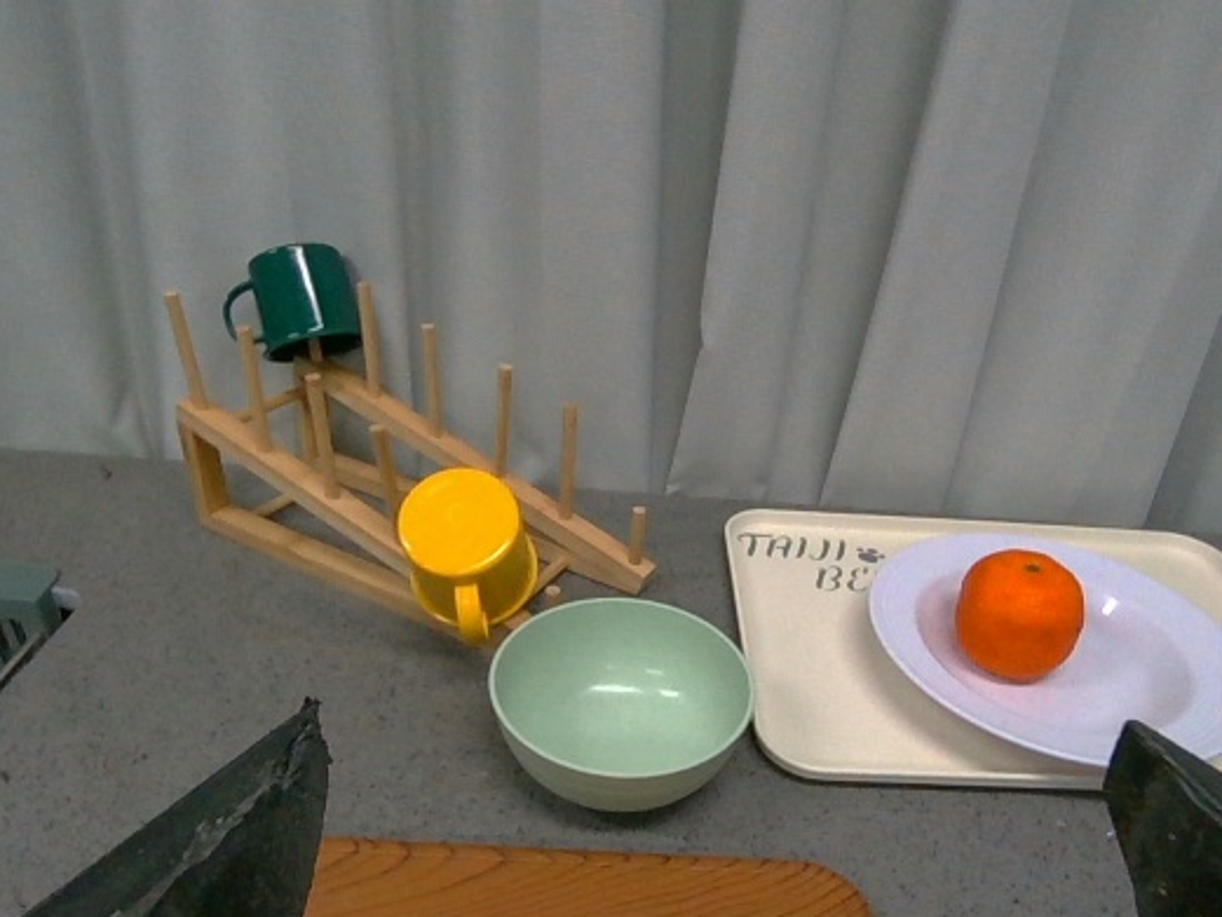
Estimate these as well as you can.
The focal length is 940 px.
The orange at (1021, 613) is roughly 69 millimetres across.
The distance between the camera and the orange at (1021, 613) comes out to 538 millimetres.
The actual distance between the plate at (1150, 681) and the orange at (1021, 613) is close to 128 millimetres.
